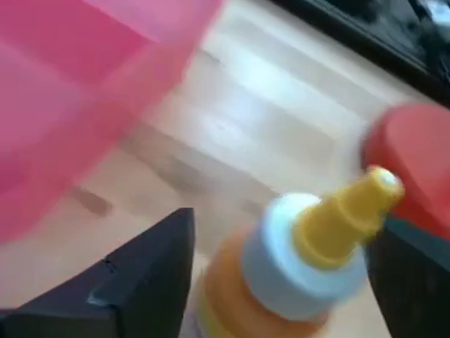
Q: what sideways move puts the gripper in line with the bottle seen at 275,273? In inches, please. Format: JSON Count right as positive.
A: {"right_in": -0.2}
